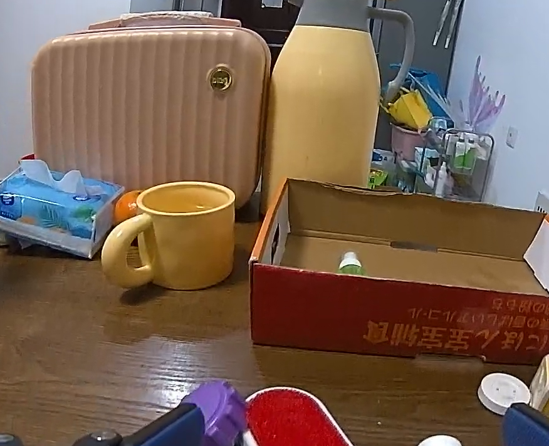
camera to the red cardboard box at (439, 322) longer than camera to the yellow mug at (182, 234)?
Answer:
No.
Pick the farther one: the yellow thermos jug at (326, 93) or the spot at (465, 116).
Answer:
The spot at (465, 116).
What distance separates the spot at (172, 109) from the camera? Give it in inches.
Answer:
About 21.2in.
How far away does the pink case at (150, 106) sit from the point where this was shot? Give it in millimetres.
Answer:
About 537mm.
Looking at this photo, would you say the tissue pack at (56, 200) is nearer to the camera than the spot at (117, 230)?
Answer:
No.
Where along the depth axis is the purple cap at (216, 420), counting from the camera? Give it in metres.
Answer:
About 0.235m.
